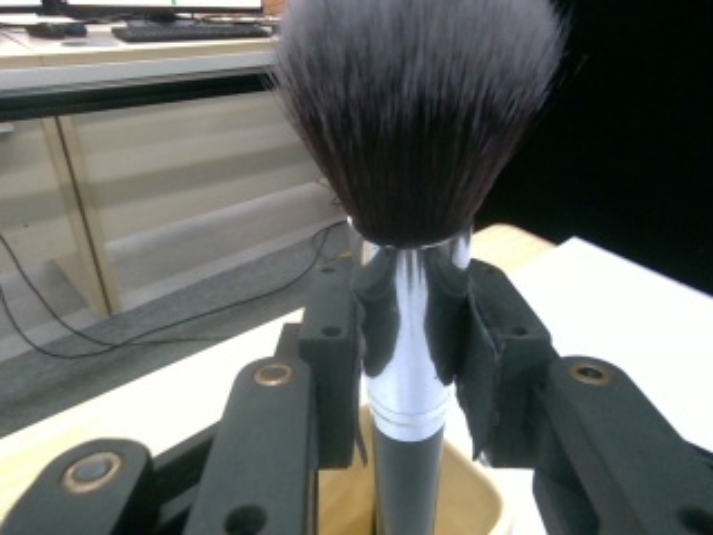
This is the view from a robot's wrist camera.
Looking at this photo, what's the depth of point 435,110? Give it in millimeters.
65 mm
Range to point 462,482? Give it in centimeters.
19.8 cm
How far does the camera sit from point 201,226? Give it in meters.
1.759 m
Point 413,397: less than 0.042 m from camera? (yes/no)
No
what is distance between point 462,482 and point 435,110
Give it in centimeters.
17.6 cm
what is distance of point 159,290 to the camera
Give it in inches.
61.2 in
